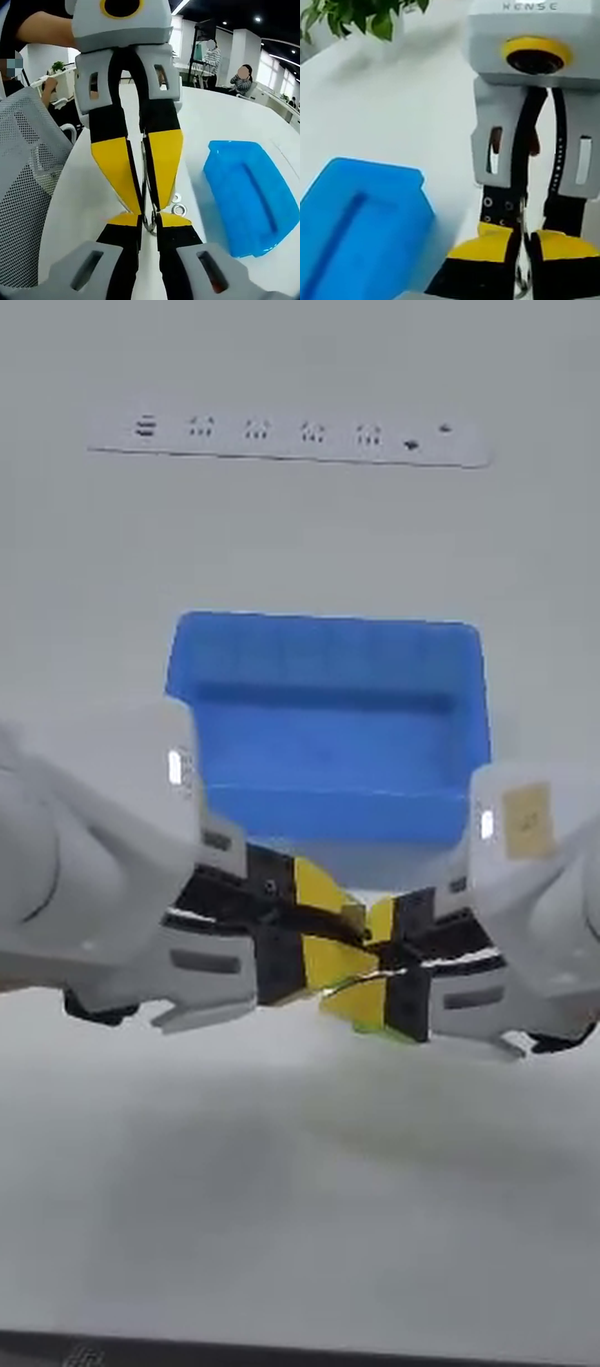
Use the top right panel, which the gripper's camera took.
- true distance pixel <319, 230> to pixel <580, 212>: 9.6 in
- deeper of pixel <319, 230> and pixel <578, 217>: Pixel <319, 230>
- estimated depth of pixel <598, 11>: 2.6 in
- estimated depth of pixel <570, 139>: 4.9 in
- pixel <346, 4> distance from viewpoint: 20.4 in
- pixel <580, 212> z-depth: 4.9 in
